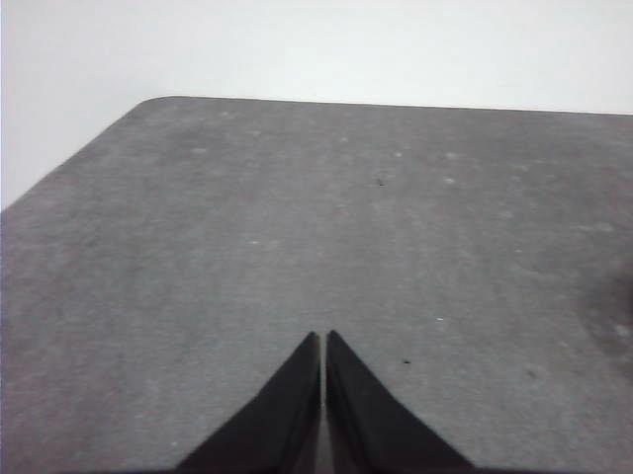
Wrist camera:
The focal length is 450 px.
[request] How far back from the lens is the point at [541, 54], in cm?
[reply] Looks like 65.4 cm.
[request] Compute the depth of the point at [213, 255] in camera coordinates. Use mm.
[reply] It's about 351 mm away.
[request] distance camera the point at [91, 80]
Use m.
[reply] Maybe 0.665 m.
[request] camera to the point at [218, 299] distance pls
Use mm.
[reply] It's about 308 mm away.
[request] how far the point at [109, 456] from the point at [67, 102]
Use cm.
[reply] About 62.7 cm apart.
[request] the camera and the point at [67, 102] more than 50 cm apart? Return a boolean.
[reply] true
